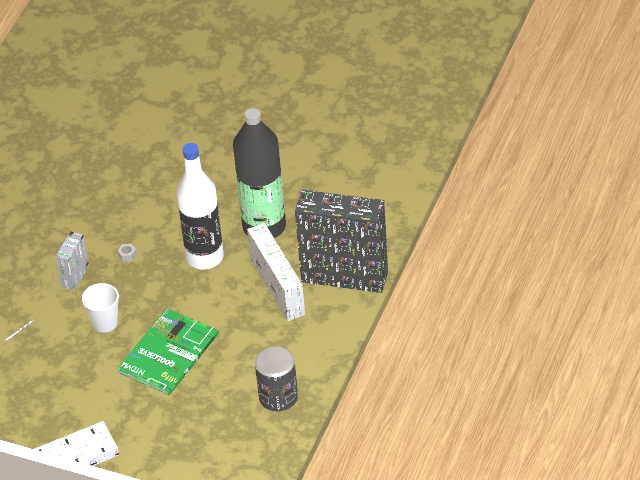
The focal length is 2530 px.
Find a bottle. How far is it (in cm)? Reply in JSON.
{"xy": [199, 213], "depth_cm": 487.8}
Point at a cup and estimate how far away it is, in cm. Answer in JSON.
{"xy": [101, 306], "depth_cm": 491.4}
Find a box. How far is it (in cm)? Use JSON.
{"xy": [276, 272], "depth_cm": 485.7}
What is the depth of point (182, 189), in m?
4.859
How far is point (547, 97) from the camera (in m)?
6.557
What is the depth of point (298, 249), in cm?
488.7
